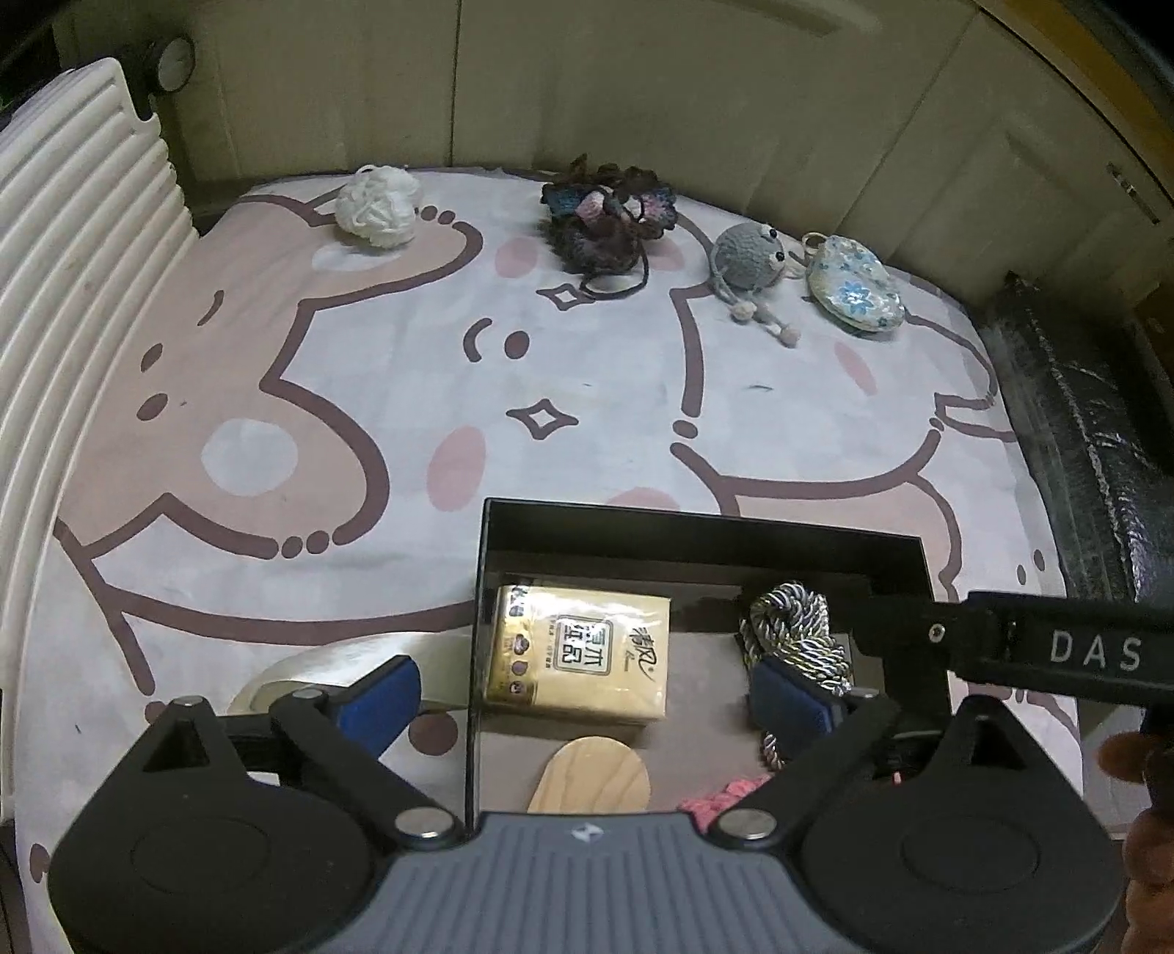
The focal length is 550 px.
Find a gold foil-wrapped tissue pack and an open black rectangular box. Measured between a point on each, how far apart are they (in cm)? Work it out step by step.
Gold foil-wrapped tissue pack: pixel (580, 657), depth ~ 20.8 cm
Open black rectangular box: pixel (704, 523), depth ~ 20.4 cm
Difference in the image plane ~ 7.0 cm
Depth difference = 20.8 - 20.4 = 0.4 cm
Distance = sqrt(difference in the image plane**2 + depth difference**2) = sqrt(7.0**2 + 0.4**2) = 7.0 cm
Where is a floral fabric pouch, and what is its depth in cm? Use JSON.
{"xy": [855, 283], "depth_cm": 35.8}
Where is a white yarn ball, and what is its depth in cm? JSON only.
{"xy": [378, 202], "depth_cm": 29.1}
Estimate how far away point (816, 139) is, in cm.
31.9
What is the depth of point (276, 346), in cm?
27.5
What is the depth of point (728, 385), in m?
0.317
